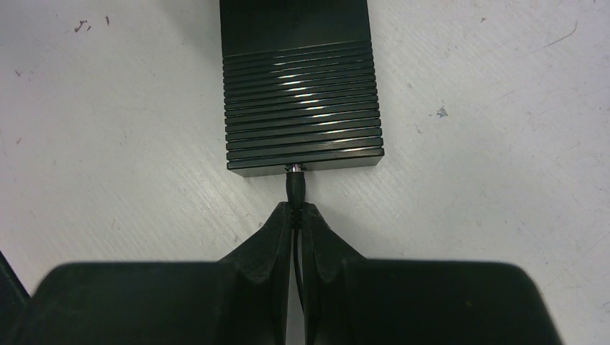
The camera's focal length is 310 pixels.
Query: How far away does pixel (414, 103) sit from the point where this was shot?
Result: about 0.152 meters
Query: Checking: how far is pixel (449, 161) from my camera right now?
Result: about 0.148 meters
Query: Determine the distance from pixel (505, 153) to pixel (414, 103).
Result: about 0.048 meters
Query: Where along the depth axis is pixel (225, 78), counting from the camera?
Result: about 0.136 meters
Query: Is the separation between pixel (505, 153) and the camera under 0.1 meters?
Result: no
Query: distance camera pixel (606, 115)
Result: about 0.144 meters
